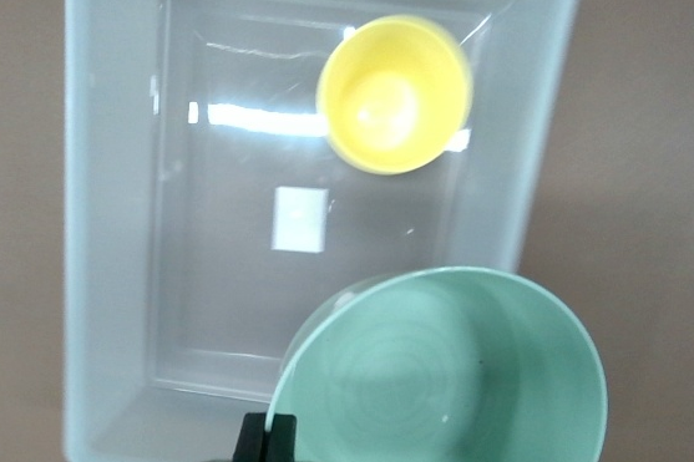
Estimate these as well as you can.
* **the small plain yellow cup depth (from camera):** 12.7 inches
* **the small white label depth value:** 13.8 inches
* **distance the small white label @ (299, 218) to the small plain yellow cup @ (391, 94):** 4.1 inches
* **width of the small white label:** 1.5 inches
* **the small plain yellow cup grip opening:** 3.0 inches
